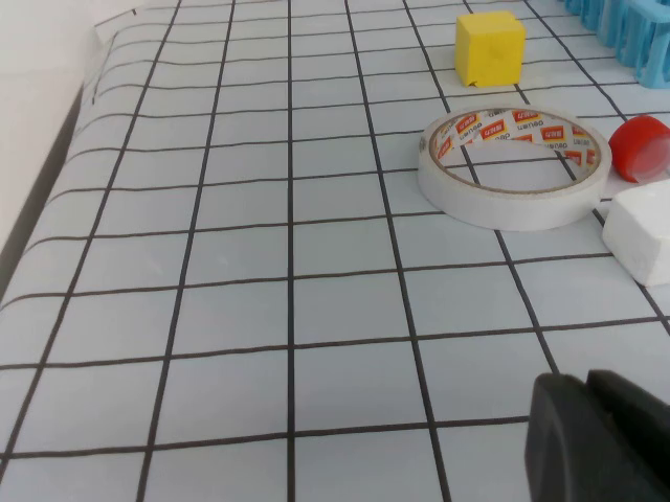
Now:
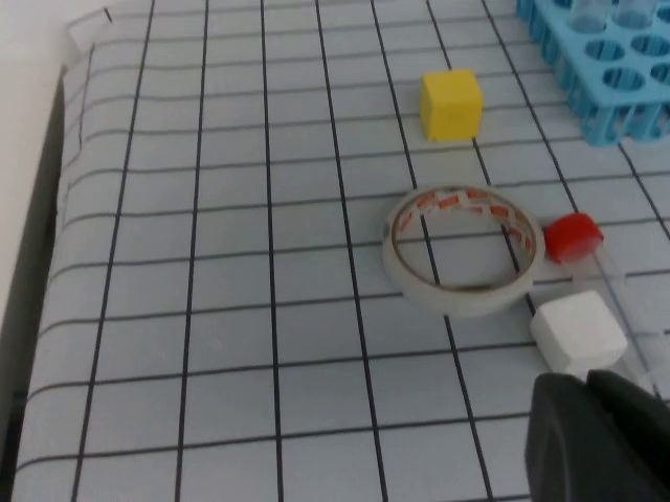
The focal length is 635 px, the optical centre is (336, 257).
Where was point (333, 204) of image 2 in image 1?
[361, 138]
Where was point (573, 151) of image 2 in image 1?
[628, 92]
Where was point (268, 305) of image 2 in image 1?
[284, 224]
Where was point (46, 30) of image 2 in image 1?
[72, 33]
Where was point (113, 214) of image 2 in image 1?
[118, 149]
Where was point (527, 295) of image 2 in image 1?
[594, 210]
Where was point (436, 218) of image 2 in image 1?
[479, 148]
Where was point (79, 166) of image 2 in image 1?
[89, 116]
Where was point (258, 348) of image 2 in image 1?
[270, 262]
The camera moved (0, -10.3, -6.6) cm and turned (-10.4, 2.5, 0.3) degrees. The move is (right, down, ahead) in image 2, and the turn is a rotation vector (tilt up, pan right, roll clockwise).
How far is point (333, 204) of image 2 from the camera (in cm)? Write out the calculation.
Same point in image 1: (361, 138)
Lens distortion: small
Without the rotation = (361, 138) rotated by (10.4, -2.5, -0.3) degrees = (333, 13)
Parallax in y = 13 - 204 = -191 px
Pixels from centre = 13 - 257 = -244 px
Depth = (focal length * move down - pixels from centre * move ahead) / parallax = (635 * (-10.3) - (-244) * (-6.6)) / (-191) = (-6540.5 - 1610.4) / (-191) = -8150.9 / (-191) = 42.7 cm
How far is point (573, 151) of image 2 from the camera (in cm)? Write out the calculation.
Same point in image 1: (628, 92)
Lens distortion: small
Without the rotation = (628, 92) rotated by (10.4, -2.5, -0.3) degrees = (612, -36)
Parallax in y = -36 - 151 = -187 px
Pixels from centre = -36 - 257 = -293 px
Depth = (focal length * move down - pixels from centre * move ahead) / parallax = (635 * (-10.3) - (-293) * (-6.6)) / (-187) = (-6540.5 - 1933.8) / (-187) = -8474.3 / (-187) = 45.3 cm
